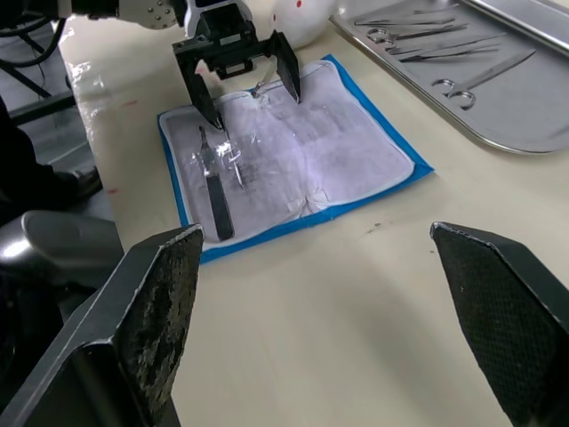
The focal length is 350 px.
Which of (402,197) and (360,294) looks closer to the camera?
(360,294)

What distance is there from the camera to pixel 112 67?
15.21 inches

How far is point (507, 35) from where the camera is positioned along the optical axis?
37.7 cm

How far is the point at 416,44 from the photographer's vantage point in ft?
1.225

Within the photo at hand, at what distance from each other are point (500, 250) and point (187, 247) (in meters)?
0.071

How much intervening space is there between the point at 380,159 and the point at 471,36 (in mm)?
234

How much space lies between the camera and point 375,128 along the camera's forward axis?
0.291m

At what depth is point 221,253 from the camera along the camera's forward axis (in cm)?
23.3

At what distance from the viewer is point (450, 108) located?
0.307 m

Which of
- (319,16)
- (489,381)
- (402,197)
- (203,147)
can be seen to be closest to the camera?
(489,381)

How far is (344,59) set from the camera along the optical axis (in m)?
0.364

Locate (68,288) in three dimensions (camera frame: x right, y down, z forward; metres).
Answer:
(-0.235, 0.085, 0.374)

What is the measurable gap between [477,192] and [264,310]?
0.174 meters

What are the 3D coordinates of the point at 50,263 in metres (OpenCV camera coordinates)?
(-0.239, 0.054, 0.350)

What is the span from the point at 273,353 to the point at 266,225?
8.4cm

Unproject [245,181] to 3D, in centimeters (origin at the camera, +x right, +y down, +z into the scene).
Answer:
(-2.9, -2.2, 26.6)

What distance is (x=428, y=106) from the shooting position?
0.313 m

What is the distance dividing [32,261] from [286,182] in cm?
27.3

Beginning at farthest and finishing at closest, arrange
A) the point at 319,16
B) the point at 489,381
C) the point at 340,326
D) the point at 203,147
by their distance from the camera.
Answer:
the point at 319,16
the point at 203,147
the point at 340,326
the point at 489,381

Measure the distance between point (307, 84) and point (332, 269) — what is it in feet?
0.626

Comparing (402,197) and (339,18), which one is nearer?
(402,197)

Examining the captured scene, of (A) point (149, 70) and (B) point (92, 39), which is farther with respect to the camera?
(B) point (92, 39)

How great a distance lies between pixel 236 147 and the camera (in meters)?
0.289
